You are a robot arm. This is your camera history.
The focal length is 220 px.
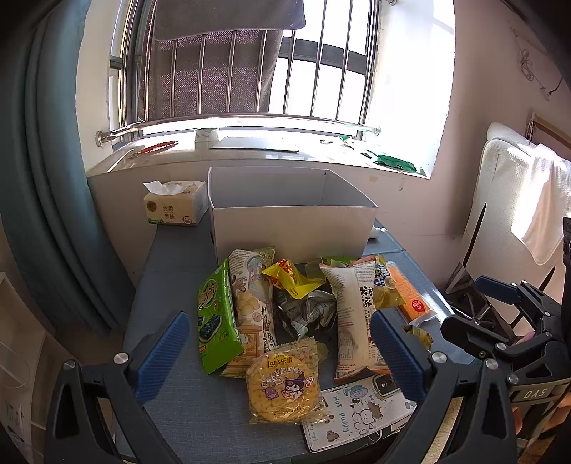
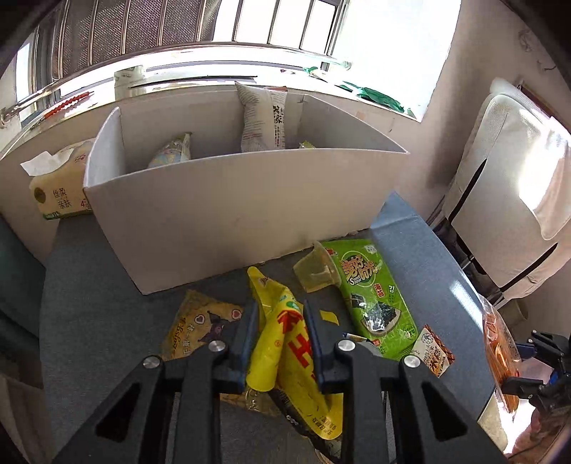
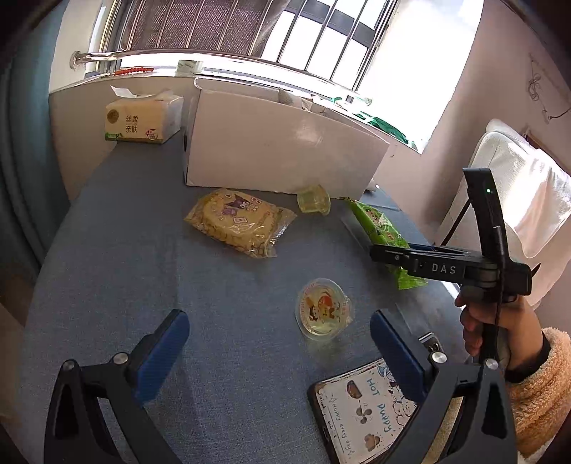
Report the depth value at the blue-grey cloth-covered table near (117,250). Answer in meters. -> 0.153 m
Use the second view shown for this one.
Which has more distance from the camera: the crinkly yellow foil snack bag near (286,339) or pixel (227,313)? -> Pixel (227,313)
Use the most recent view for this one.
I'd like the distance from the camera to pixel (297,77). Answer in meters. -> 0.793 m
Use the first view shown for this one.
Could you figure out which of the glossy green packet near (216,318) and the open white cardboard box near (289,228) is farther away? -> The open white cardboard box
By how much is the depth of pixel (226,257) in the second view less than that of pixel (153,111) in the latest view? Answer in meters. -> 0.082 m
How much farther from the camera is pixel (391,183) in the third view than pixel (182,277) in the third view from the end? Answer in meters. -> 0.359 m
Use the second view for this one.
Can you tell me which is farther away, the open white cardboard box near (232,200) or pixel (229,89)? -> Pixel (229,89)
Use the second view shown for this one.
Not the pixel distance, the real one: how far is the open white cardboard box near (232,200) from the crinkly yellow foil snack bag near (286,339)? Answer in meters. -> 0.091 m
